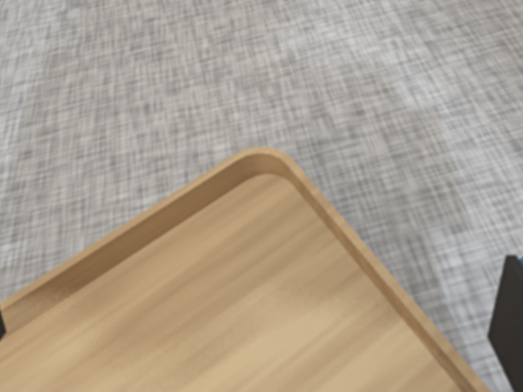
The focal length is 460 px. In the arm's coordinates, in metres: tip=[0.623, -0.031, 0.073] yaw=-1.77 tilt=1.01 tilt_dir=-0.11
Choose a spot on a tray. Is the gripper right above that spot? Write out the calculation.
Tray: at (224, 366)
Going straight down, the gripper lands at: (282, 339)
Error right in the picture ≈ -0.017 m
Error up in the picture ≈ -0.007 m
Picture right, in the arm's axes = (cos(yaw), sin(yaw)) = (cos(-1.77), sin(-1.77)) = (-0.198, -0.980)
Picture up, in the arm's axes = (-sin(yaw), cos(yaw)) = (0.980, -0.198)
Move = error right × picture right + error up × picture up = -0.017 × (-0.198, -0.980) + (-0.007) × (0.980, -0.198) = (-0.003, 0.018) m
Target = tip + move = (0.623, -0.031) + (-0.003, 0.018) = (0.620, -0.013) m
Length of the move = √((-0.003)² + 0.018²) = 0.018 m
Lined up (within 0.02 m)? 0.018 < 0.02, so yes
